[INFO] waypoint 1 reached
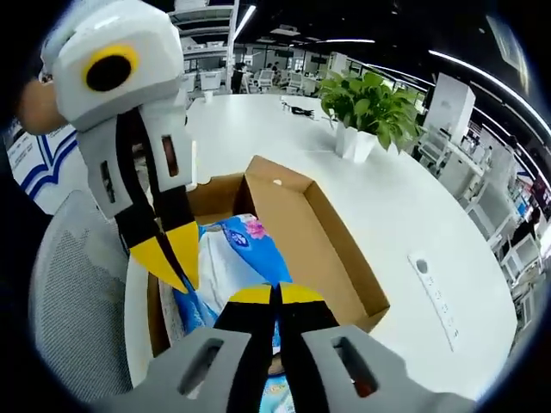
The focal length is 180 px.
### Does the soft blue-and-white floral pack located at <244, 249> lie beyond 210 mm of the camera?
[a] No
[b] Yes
a

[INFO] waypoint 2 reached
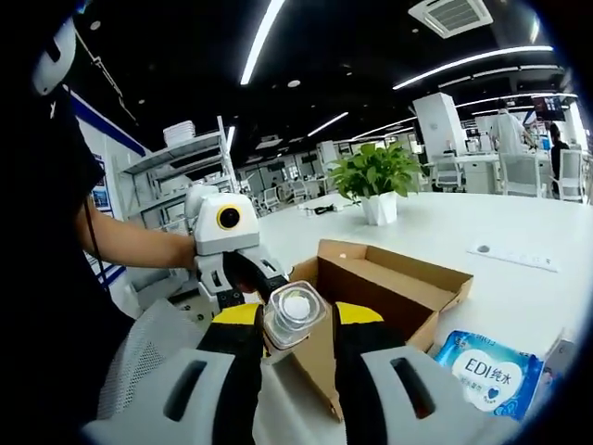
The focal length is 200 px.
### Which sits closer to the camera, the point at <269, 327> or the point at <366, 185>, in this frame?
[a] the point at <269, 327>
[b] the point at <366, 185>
a

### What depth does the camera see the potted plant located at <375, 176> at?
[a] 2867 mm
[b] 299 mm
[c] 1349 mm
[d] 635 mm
d

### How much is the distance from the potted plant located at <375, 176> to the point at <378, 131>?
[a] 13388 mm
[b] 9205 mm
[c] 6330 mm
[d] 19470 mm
c

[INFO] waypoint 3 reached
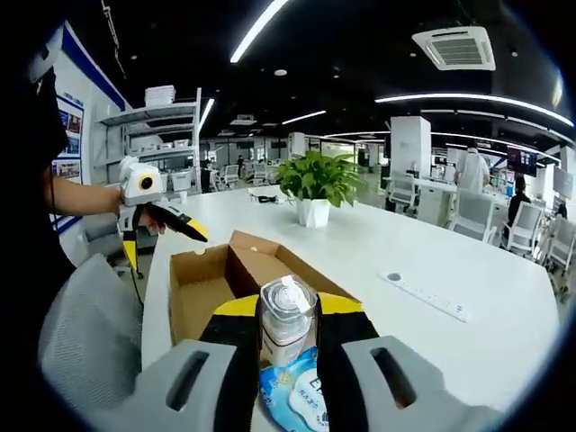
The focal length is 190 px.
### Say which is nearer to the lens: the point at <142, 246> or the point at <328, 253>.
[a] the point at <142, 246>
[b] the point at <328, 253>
b

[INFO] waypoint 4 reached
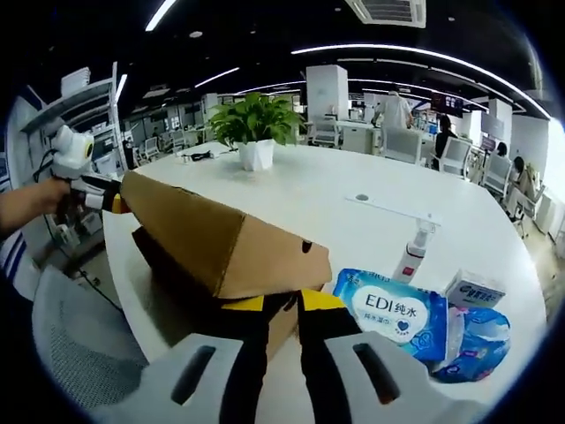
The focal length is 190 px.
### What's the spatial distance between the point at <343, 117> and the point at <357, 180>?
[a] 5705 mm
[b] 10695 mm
a

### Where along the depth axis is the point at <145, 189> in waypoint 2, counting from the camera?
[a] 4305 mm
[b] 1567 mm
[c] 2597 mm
c

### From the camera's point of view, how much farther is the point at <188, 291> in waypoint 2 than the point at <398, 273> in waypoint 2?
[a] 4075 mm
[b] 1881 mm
b

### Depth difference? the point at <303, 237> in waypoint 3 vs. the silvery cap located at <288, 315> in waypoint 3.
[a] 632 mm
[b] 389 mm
a

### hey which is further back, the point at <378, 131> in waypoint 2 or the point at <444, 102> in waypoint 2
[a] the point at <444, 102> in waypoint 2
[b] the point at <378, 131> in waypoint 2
b

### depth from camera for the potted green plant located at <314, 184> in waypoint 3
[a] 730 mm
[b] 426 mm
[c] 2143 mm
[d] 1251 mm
a

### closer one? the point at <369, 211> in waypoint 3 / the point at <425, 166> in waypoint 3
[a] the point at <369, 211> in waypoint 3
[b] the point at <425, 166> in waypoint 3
a

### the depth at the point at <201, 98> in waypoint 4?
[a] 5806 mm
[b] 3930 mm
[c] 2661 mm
a

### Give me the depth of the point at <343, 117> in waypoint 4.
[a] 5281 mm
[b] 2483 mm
a

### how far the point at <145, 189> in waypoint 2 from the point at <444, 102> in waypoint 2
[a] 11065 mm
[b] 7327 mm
b

